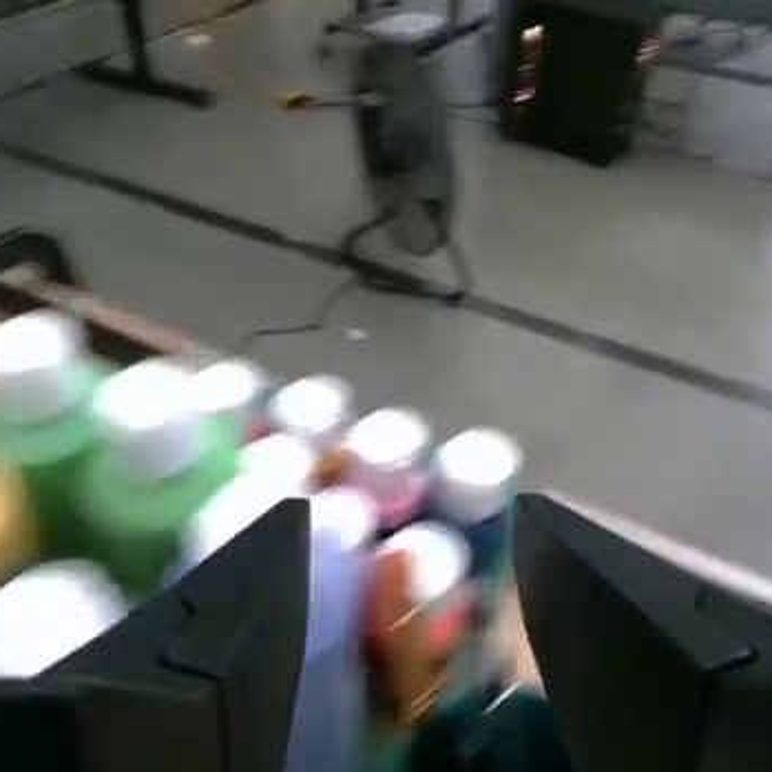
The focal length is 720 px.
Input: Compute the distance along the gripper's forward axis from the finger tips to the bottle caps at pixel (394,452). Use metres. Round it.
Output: 0.15
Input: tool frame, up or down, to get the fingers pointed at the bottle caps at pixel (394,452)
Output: down
